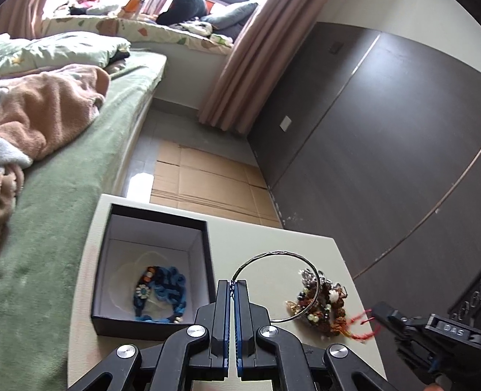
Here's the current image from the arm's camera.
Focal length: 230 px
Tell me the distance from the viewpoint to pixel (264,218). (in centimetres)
Somewhere near 115.5 centimetres.
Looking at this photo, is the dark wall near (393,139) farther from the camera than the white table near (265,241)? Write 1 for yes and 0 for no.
1
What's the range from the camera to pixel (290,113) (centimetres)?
It's about 135.8 centimetres away.
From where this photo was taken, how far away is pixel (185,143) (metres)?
Its depth is about 1.361 metres.
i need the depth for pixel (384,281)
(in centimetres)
About 59.5 centimetres from the camera.
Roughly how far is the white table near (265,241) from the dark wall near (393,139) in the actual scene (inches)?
Straight line: 27.6 inches.
